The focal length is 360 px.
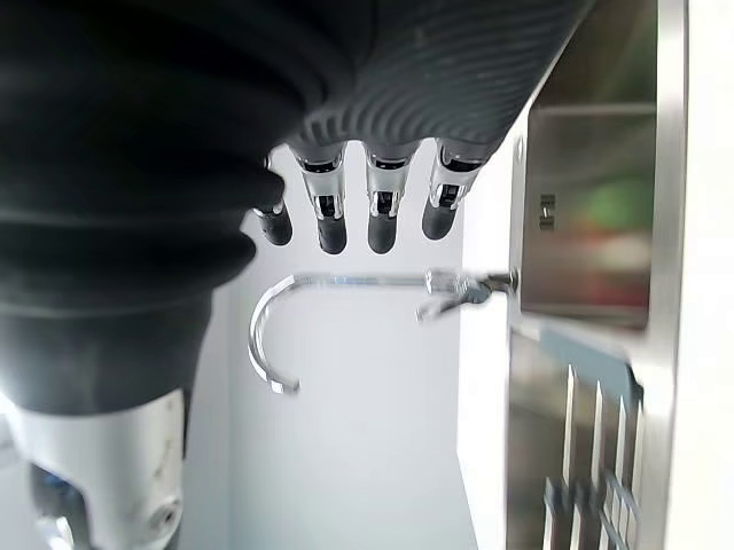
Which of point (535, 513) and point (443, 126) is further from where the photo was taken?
point (535, 513)

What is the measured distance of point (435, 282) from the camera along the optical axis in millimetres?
589

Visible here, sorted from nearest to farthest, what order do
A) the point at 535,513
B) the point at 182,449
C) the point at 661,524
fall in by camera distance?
the point at 182,449
the point at 661,524
the point at 535,513

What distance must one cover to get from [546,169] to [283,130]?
1.984ft

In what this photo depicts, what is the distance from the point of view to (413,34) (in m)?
0.07

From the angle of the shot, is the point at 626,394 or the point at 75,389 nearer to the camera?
the point at 75,389

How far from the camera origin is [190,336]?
62 millimetres

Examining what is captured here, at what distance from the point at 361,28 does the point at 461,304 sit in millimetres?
508

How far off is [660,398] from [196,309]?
0.30m

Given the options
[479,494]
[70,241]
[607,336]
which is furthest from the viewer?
[479,494]

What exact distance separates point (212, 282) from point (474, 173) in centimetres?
11.9

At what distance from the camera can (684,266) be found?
0.22 m

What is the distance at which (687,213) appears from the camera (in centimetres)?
22.1

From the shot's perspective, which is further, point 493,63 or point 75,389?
point 493,63

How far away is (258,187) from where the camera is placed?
64mm

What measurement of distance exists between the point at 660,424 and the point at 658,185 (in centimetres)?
16.2

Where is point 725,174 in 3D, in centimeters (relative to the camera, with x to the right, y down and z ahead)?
(20.2, -6.4, 19.2)

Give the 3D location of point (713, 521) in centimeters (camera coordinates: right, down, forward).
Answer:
(19.1, 12.0, 18.5)

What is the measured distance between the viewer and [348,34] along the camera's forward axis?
6.2 cm

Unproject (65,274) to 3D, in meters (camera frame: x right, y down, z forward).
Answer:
(-0.036, -0.002, 0.046)

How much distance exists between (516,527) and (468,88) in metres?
0.75

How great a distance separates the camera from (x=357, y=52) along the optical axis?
0.220 ft

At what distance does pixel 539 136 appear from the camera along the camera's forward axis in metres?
0.56
